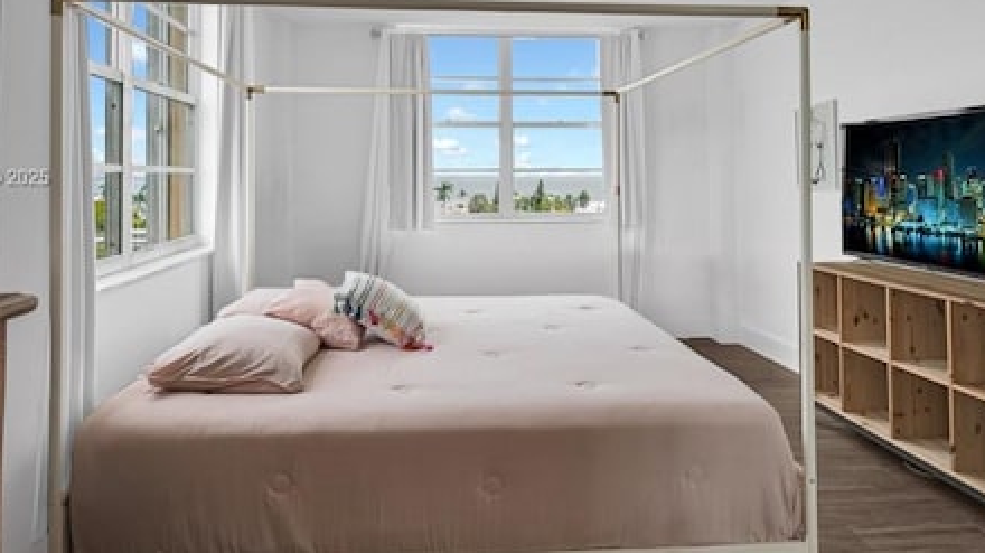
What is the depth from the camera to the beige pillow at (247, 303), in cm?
307.8
